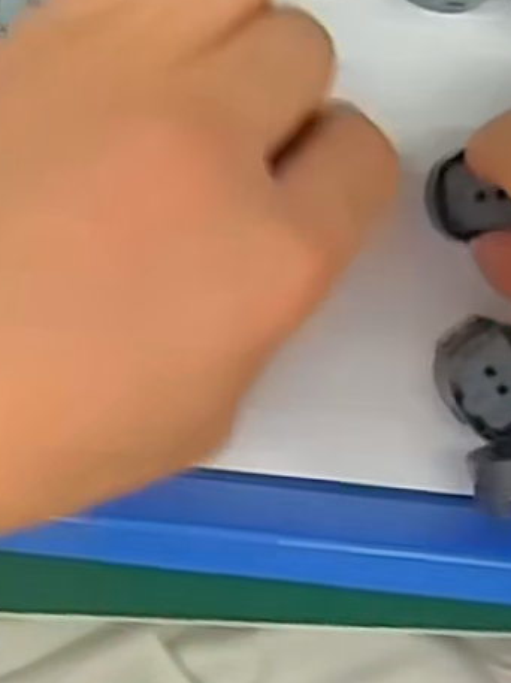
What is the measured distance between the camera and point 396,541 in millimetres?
265

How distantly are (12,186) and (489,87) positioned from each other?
13.8 cm

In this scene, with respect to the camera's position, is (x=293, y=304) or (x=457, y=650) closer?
(x=293, y=304)

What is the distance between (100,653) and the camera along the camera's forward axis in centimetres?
33.5

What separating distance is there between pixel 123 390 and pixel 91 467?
0.017 meters

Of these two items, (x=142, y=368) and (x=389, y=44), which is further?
(x=389, y=44)

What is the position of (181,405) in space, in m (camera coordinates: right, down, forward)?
(-0.012, 0.010, 0.176)

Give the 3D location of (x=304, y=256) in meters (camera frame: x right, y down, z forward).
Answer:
(0.008, -0.014, 0.169)

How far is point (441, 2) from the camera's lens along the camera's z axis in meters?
0.242

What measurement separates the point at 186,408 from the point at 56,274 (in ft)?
0.111

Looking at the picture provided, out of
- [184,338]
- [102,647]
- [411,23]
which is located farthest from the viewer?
[102,647]

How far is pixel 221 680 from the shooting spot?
0.342m

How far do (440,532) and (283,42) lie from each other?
13.0 centimetres

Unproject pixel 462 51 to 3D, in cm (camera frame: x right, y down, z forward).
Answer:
(5.1, -7.1, 25.3)

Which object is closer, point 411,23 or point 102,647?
point 411,23

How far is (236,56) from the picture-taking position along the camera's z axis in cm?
18.0

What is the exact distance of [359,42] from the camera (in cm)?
24.9

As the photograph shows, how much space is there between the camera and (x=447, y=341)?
25.6 cm

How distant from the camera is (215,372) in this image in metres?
0.173

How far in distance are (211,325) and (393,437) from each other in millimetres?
107

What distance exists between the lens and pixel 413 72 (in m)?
0.253

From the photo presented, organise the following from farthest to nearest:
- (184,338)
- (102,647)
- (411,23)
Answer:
(102,647), (411,23), (184,338)
